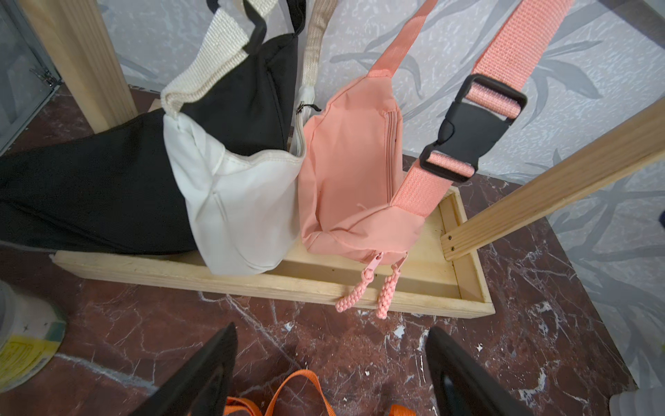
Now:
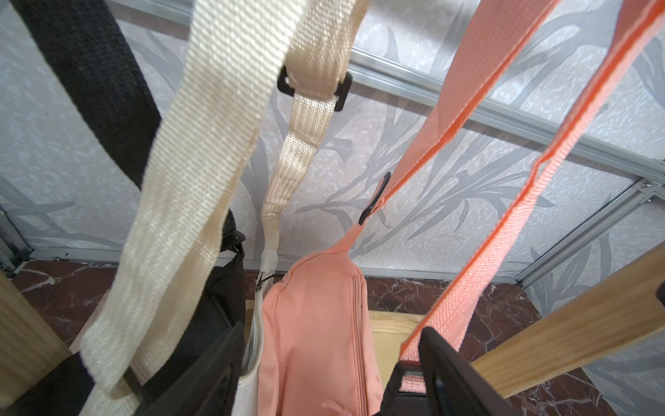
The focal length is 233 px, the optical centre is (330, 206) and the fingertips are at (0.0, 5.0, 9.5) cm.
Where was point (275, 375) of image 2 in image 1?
[314, 187]
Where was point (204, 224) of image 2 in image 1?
out of view
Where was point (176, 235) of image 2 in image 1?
out of view
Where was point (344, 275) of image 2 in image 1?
[381, 112]
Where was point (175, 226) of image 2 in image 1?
out of view
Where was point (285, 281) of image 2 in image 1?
[323, 113]
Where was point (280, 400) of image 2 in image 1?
[317, 205]
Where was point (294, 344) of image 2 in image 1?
[328, 174]
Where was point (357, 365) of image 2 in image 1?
[387, 184]
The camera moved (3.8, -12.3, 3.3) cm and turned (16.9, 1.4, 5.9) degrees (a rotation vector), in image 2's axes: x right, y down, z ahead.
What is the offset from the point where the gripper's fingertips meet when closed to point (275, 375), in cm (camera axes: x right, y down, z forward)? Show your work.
Same point in image 1: (314, 187)
Lens distortion: small, but non-square pixels can throw off triangulation
Depth by eye ≈ 28.6 cm
Right of the camera ≈ -6.8 cm
Down from the camera ≈ 19.4 cm
From the fingertips = (right, down, depth) − fingertips = (-6.8, 19.4, 28.6) − (0.0, 5.0, 9.5) = (-6.8, 14.4, 19.1) cm
Would closing now pinch that exact spot? no
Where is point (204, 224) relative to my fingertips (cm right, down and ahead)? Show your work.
Same point in image 1: out of view, so can't triangulate
Depth by eye ≈ 7.7 cm
Right of the camera = (x − centre x) × depth / focal length = (204 − 330) × 7.7 / 233 = -4.2 cm
Down from the camera = (y − centre y) × depth / focal length = (224 − 206) × 7.7 / 233 = 0.6 cm
From the fingertips = (right, down, depth) − fingertips = (-4.2, 0.6, 7.7) − (0.0, 5.0, 9.5) = (-4.2, -4.4, -1.8) cm
Would closing now pinch that exact spot? no
